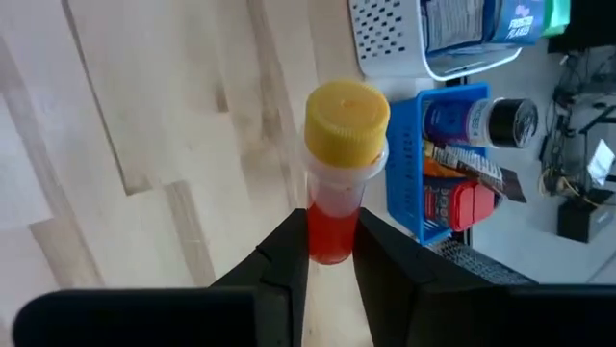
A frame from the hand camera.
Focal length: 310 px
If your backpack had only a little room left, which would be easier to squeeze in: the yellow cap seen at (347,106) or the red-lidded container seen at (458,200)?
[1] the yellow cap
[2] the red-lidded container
[1]
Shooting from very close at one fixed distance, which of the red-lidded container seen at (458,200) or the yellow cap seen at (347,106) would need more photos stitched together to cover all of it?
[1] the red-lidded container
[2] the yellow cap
[1]
